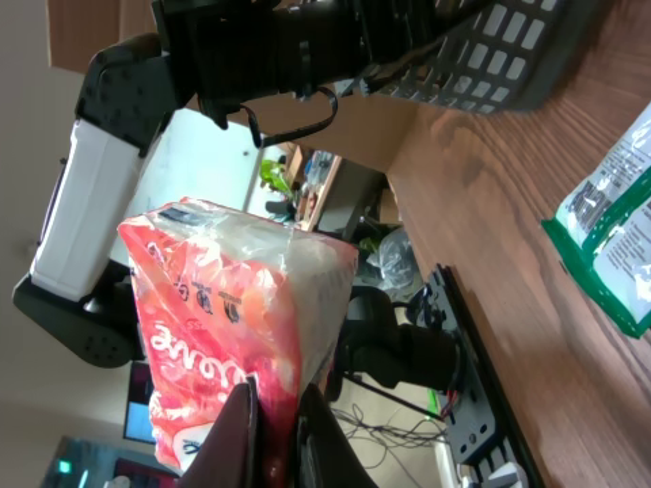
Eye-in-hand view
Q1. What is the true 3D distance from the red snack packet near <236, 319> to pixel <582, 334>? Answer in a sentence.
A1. My estimate is 14.7 inches.

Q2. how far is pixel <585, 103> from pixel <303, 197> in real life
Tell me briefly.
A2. roughly 76.8 inches

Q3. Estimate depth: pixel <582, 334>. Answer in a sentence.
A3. I'd say 14.7 inches.

